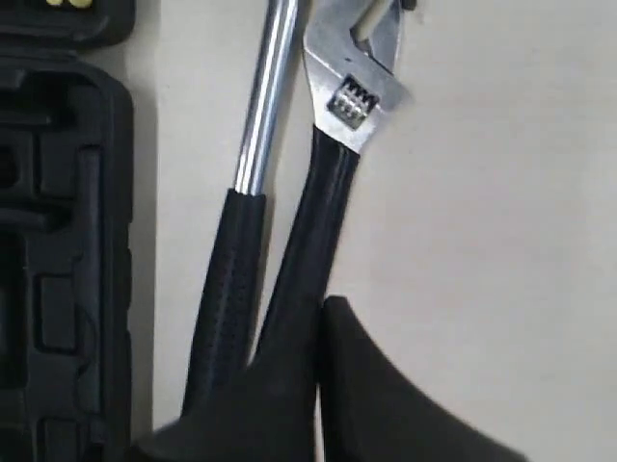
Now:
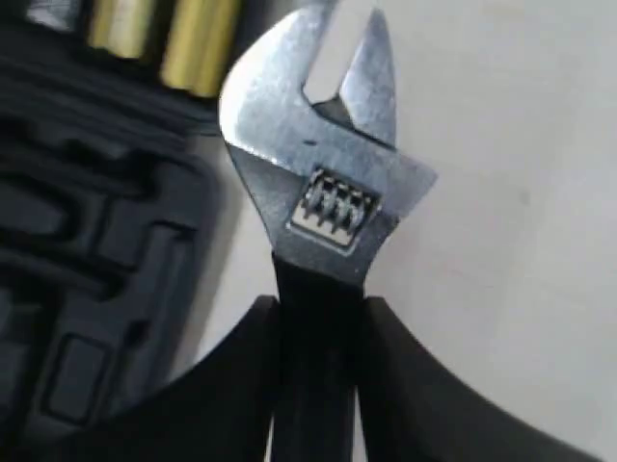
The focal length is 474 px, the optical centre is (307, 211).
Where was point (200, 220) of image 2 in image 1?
[117, 132]
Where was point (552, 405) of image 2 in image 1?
[501, 228]
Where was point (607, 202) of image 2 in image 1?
[508, 14]
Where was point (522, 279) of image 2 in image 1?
[440, 115]
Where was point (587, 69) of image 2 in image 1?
out of view
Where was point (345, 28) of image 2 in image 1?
out of view
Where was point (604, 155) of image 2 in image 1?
out of view
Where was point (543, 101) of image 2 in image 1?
out of view
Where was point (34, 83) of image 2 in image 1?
out of view
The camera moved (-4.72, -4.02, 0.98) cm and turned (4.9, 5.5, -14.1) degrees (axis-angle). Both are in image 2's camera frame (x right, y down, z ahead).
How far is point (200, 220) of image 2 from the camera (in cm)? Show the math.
Same point in image 1: (117, 132)
Lens distortion: small
Corrected for the turn = (117, 132) rotated by (-4.9, -5.5, 14.1) degrees = (87, 120)
Shift in x = 87 - 200 = -113 px
Pixels from centre = 87 - 307 = -220 px
Depth = (focal length * move right - pixels from centre * move ahead) / shift = (474 * (-4.72) - (-220) * 0.98) / (-113) = (-2237.28 - (-215.6)) / (-113) = -2021.68 / (-113) = 17.9 cm
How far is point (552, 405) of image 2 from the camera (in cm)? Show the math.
Same point in image 1: (501, 228)
Lens distortion: small
Corrected for the turn = (501, 228) rotated by (-4.9, -5.5, 14.1) degrees = (437, 308)
Shift in x = 437 - 552 = -115 px
Pixels from centre = 437 - 307 = 130 px
Depth = (focal length * move right - pixels from centre * move ahead) / shift = (474 * (-4.72) - 130 * 0.98) / (-115) = (-2237.28 - 127.4) / (-115) = -2364.68 / (-115) = 20.6 cm
